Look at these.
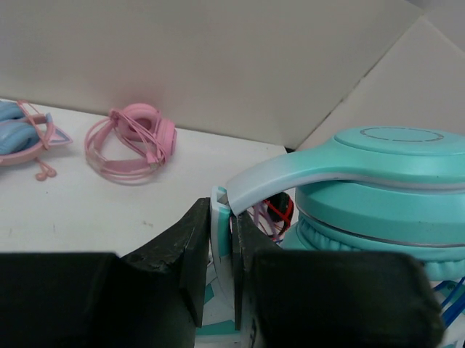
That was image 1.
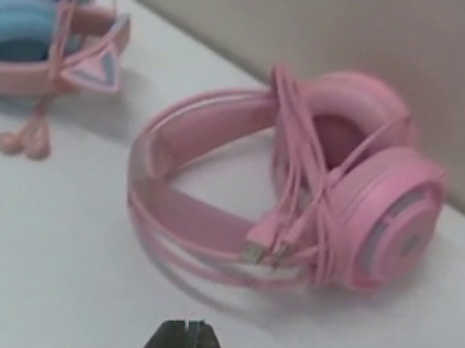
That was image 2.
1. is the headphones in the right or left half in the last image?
Right.
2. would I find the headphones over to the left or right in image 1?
Left.
